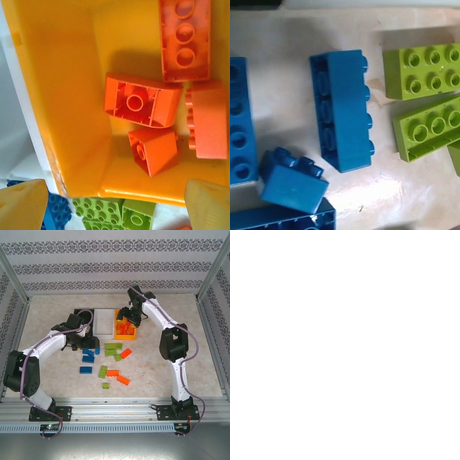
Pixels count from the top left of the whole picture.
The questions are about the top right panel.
Is 4 cm more than the distance from the fingertips to the small blue brick located at x=292, y=180? nope
Determine the displacement, expressed in the gripper frame, that brings the fingertips to the green bricks located at x=430, y=75. A rough figure will do. 5 cm to the right, 2 cm up, 10 cm forward
